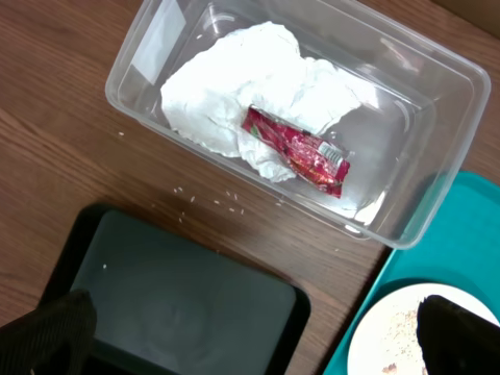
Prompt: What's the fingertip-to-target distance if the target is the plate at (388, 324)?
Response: ~14.0 inches

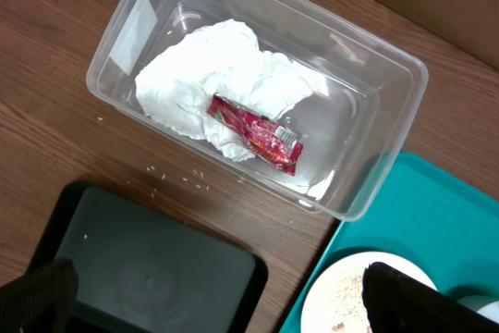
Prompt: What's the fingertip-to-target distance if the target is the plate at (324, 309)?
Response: ~14.2 inches

